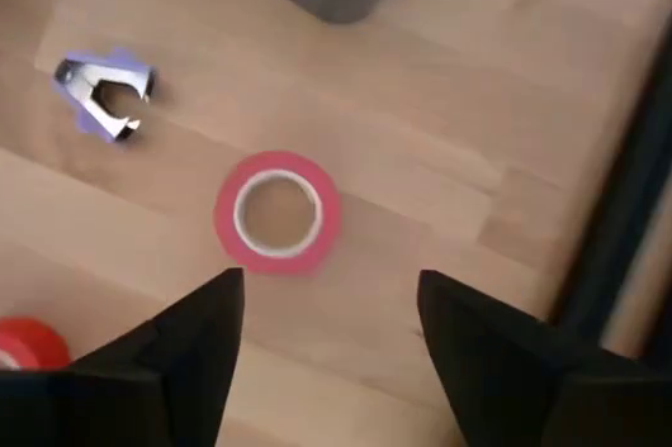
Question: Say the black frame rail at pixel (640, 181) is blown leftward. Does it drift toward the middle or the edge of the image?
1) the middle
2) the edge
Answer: 1) the middle

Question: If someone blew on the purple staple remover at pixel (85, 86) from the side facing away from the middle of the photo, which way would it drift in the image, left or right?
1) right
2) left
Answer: 1) right

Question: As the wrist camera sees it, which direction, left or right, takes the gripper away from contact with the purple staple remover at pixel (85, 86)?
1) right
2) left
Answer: 1) right

